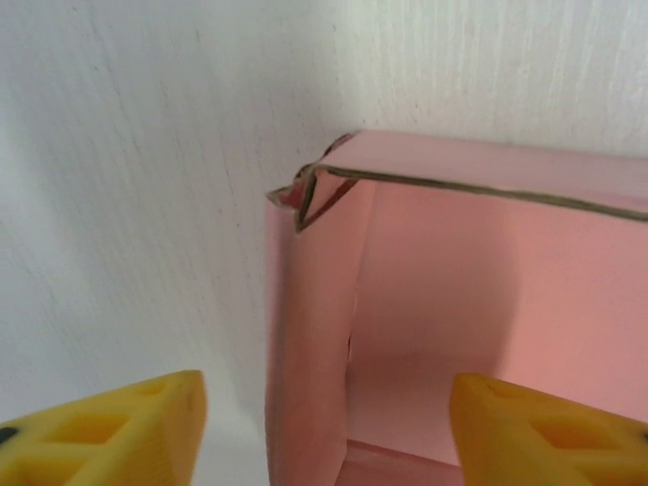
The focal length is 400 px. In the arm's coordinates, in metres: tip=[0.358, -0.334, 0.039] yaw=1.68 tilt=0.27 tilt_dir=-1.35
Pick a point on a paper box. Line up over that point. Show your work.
Paper box: pixel (447, 293)
Going straight down, the gripper lands at: (346, 339)
Offset right in the picture ≈ 0.024 m
Offset up in the picture ≈ 0.016 m
Picture right, in the arm's axes = (cos(yaw), sin(yaw)) = (cos(1.68), sin(1.68)) = (-0.109, 0.994)
Picture up, in the arm's axes = (-sin(yaw), cos(yaw)) = (-0.994, -0.109)
Move = offset right × picture right + offset up × picture up = 0.024 × (-0.109, 0.994) + 0.016 × (-0.994, -0.109) = (-0.019, 0.022) m
Goal = tip + move = (0.358, -0.334) + (-0.019, 0.022) = (0.339, -0.312) m
Distance to move = √((-0.019)² + 0.022²) = 0.029 m
Lined up to begin with (within 0.02 m)? 0.029 ≥ 0.02, so no
